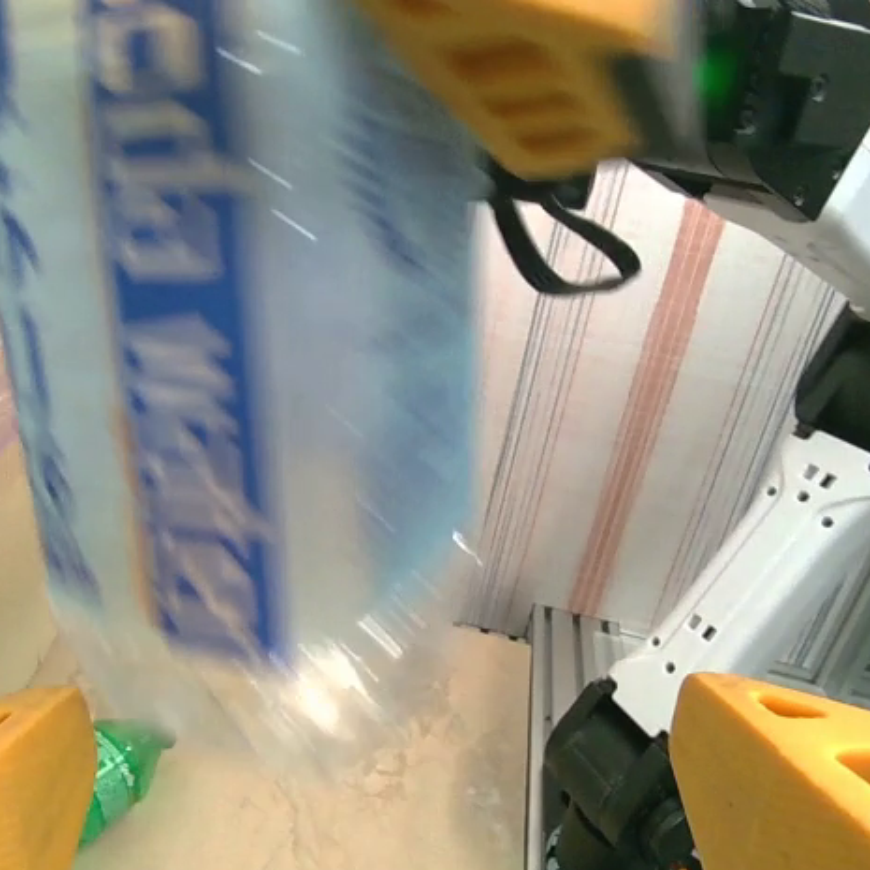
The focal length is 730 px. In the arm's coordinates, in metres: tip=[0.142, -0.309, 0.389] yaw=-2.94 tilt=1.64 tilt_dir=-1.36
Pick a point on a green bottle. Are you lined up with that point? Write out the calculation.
Green bottle: at (118, 762)
Spot straight below the gripper: below the image
Gap right in the image ≈ -0.120 m
Gap up in the image ≈ 0.273 m
Image right, in the arm's axes = (cos(yaw), sin(yaw)) = (cos(-2.94), sin(-2.94)) = (-0.980, -0.200)
Image up, in the arm's axes = (-sin(yaw), cos(yaw)) = (0.200, -0.980)
Move = gap right × image right + gap up × image up = -0.120 × (-0.980, -0.200) + 0.273 × (0.200, -0.980) = (0.172, -0.244) m
New position = tip + move = (0.142, -0.309) + (0.172, -0.244) = (0.314, -0.553) m
Length of the move = √(0.172² + (-0.244)²) = 0.299 m
Lined up (within 0.02 m)? 0.299 ≥ 0.02, so no
